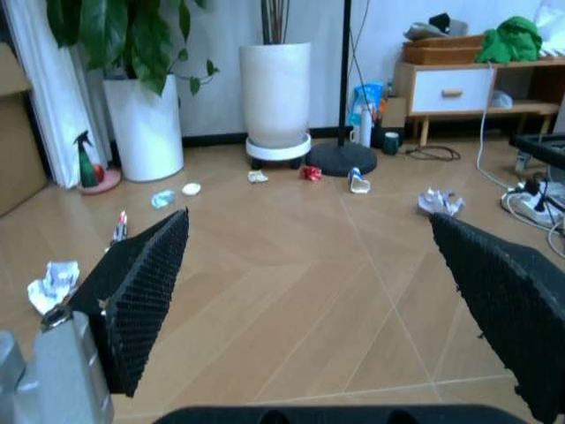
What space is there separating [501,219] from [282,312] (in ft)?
3.254

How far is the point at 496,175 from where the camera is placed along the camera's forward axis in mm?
1481

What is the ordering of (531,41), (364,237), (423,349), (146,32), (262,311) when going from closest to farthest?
1. (423,349)
2. (262,311)
3. (364,237)
4. (146,32)
5. (531,41)

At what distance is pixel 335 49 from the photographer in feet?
6.417

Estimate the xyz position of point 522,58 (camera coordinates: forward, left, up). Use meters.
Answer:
(1.734, -1.493, 0.712)

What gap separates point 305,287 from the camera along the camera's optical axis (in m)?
0.902

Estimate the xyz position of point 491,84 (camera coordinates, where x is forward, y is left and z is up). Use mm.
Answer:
(1727, -1297, 591)

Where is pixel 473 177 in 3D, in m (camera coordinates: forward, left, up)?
(1.483, -1.019, 0.141)

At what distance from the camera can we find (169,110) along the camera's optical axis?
1.571 m

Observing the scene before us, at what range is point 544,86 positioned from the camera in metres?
1.913

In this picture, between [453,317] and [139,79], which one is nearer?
[453,317]

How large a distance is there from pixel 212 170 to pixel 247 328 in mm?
1042

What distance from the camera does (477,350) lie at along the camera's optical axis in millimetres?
705

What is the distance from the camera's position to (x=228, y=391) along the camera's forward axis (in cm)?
64.9

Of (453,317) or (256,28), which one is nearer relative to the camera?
(453,317)

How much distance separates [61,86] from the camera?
144.5 centimetres

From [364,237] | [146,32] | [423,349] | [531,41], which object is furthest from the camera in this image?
[531,41]

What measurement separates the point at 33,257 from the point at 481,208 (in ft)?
6.031

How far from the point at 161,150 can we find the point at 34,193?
27.00 inches

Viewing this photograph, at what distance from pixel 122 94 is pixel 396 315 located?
146.7cm

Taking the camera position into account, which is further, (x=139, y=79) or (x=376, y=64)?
(x=376, y=64)

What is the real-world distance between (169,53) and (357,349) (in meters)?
1.262

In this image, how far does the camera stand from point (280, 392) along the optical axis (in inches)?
25.29
